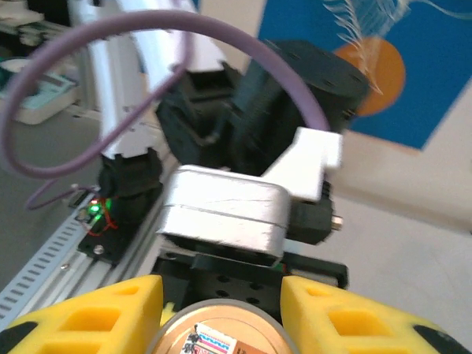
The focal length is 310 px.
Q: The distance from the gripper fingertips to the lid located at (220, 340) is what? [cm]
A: 2.0 cm.
